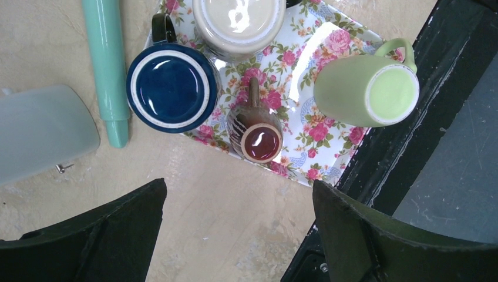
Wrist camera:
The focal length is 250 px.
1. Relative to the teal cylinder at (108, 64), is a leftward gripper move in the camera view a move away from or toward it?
toward
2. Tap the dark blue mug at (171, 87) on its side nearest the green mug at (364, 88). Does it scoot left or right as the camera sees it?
left
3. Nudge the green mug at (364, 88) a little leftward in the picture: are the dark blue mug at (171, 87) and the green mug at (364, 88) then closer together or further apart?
closer together
